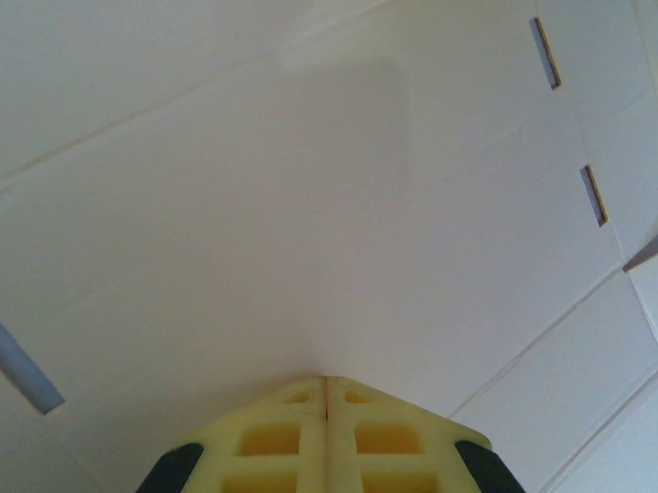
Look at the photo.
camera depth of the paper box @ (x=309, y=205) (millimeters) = 92
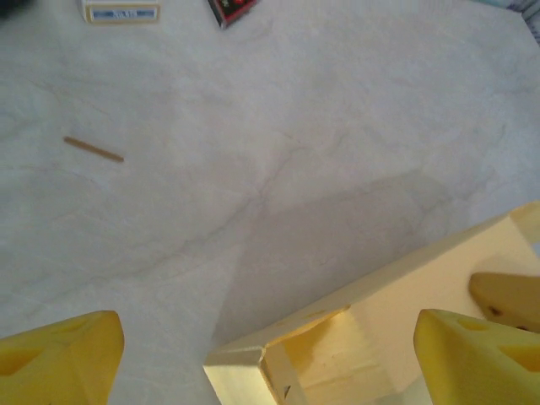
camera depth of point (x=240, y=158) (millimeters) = 269
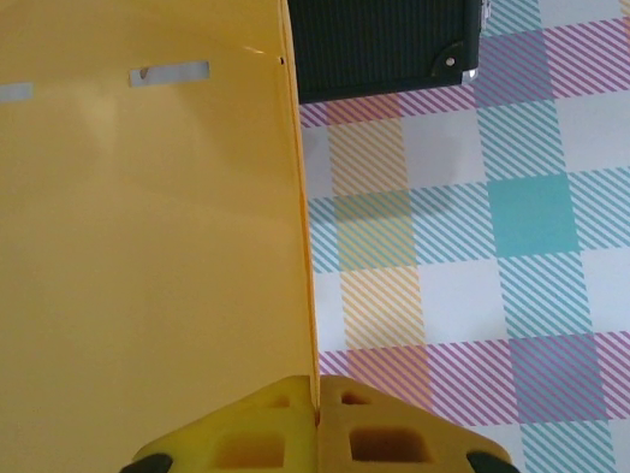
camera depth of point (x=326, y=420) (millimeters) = 72
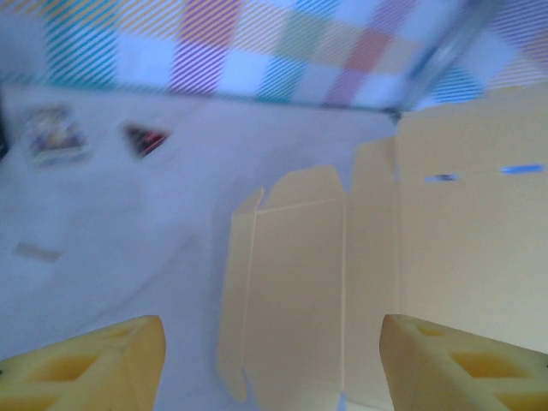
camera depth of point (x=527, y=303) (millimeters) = 170
